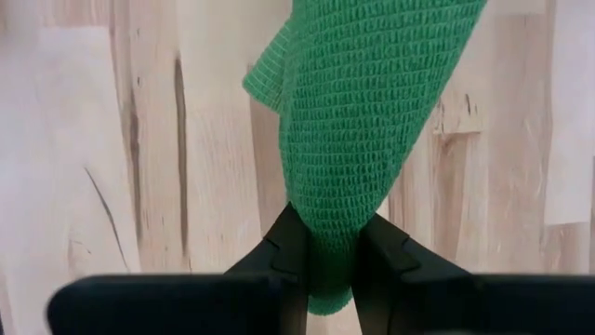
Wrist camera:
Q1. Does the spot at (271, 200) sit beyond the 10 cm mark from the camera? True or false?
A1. True

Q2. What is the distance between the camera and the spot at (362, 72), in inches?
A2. About 2.8 in

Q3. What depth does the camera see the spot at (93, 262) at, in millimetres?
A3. About 214 mm

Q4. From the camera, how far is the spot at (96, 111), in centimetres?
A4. About 20.1 cm

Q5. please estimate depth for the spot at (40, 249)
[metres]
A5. About 0.210 m

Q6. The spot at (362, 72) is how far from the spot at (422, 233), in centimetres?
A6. About 19.5 cm

